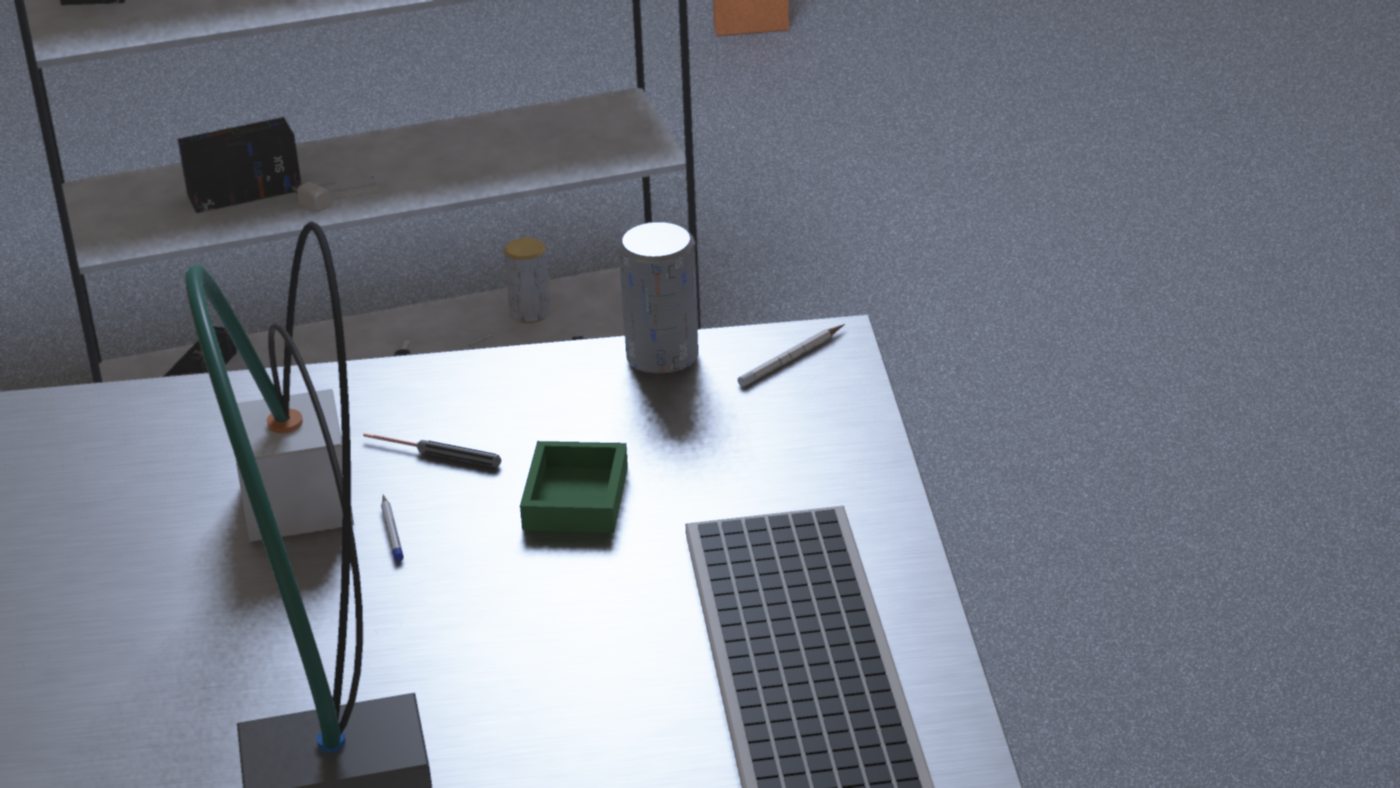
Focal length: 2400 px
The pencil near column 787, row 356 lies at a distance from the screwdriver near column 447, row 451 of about 0.32 metres.
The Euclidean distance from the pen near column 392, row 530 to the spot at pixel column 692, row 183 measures 1.69 metres.
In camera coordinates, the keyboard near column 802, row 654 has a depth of 1.78 metres.
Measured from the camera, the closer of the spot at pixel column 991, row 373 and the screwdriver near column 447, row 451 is the screwdriver near column 447, row 451.
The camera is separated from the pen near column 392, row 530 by 1.94 metres.
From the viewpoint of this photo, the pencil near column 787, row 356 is 2.13 metres away.
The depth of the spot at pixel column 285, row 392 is 1.92 metres.
